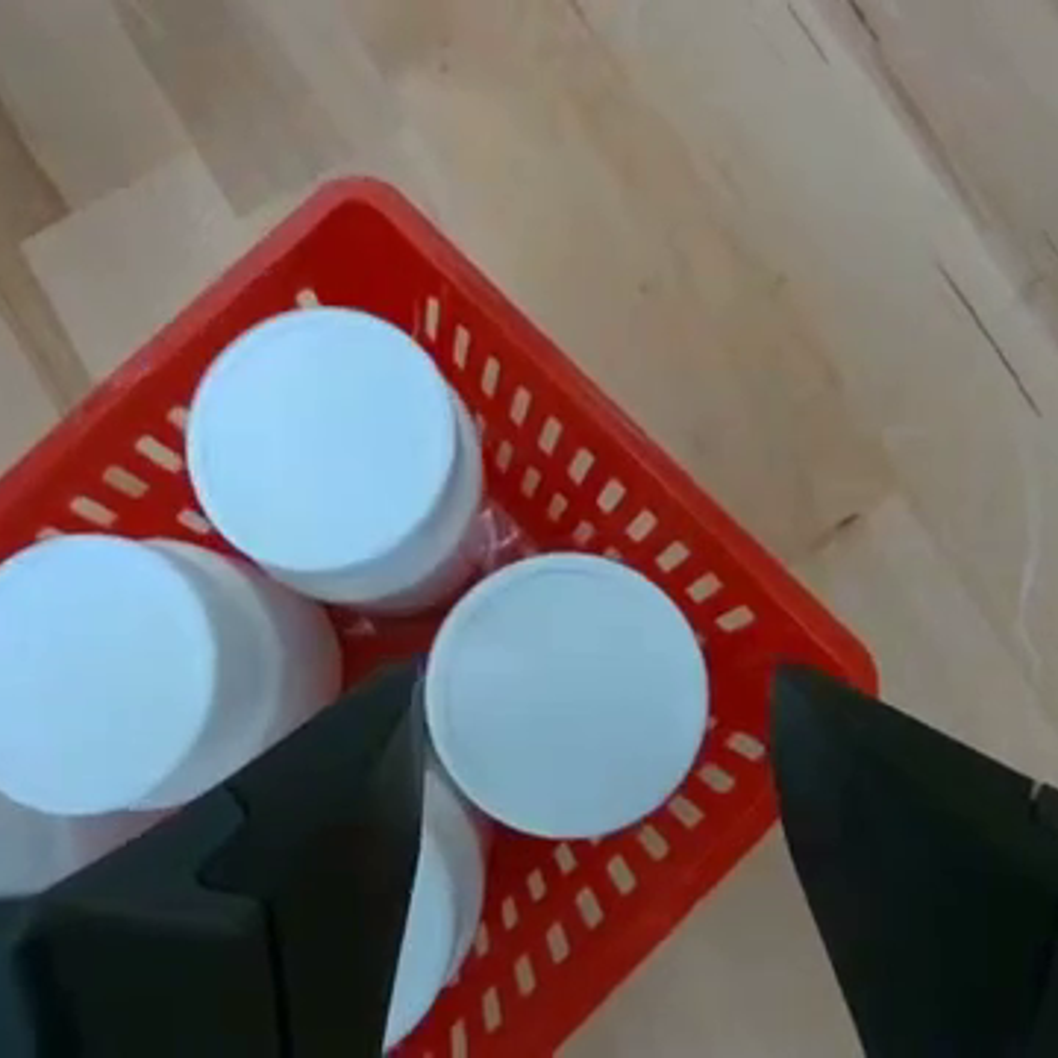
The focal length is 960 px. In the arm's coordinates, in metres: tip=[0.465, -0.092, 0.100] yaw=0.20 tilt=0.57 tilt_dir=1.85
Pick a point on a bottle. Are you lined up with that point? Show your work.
Bottle: pixel (565, 692)
Going straight down, the gripper lands at: (599, 709)
Gap right in the picture ≈ -0.005 m
Gap up in the picture ≈ 0.002 m
Picture right, in the arm's axes = (cos(yaw), sin(yaw)) = (cos(0.20), sin(0.20)) = (0.980, 0.199)
Picture up, in the arm's axes = (-sin(yaw), cos(yaw)) = (-0.199, 0.980)
Move = gap right × picture right + gap up × picture up = -0.005 × (0.980, 0.199) + 0.002 × (-0.199, 0.980) = (-0.005, 0.001) m
New position = tip + move = (0.465, -0.092) + (-0.005, 0.001) = (0.460, -0.091) m
Distance to move = √((-0.005)² + 0.001²) = 0.005 m
Lined up (within 0.02 m)? 0.005 < 0.02, so yes
